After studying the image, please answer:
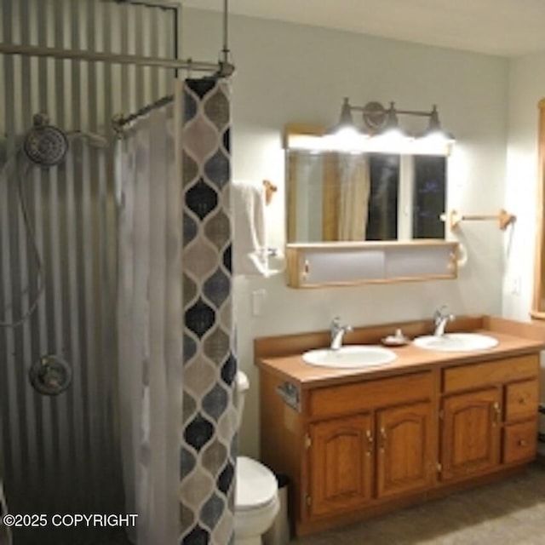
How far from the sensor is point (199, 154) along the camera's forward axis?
1749mm

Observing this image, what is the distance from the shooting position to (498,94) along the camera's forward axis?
3869 millimetres

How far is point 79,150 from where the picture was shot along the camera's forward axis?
2.44 meters

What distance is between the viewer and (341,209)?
337 centimetres

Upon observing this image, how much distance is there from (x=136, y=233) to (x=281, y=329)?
1313 mm

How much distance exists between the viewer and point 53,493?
2486 millimetres

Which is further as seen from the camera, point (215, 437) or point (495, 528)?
point (495, 528)

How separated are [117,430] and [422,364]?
1.52 m

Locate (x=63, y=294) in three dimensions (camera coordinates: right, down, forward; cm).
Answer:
(-84, 9, 245)

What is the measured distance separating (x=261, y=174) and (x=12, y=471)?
1787mm

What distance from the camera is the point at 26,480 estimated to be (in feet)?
7.98

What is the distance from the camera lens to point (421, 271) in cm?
363

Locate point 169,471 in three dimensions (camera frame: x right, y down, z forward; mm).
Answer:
(-335, 644, 1977)

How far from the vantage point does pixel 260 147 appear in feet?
10.3

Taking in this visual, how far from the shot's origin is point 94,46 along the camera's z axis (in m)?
2.46

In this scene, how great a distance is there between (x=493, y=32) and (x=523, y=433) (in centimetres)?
225

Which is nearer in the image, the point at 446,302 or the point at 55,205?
the point at 55,205

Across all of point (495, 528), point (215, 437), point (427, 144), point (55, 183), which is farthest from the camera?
point (427, 144)

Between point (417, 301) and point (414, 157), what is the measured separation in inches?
34.0

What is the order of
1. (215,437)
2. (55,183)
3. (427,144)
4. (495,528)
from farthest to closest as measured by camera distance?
(427,144) → (495,528) → (55,183) → (215,437)

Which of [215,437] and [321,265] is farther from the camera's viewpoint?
[321,265]

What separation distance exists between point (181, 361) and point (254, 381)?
1456 mm

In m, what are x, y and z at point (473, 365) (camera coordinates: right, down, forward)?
(1.08, 0.50, 3.27)
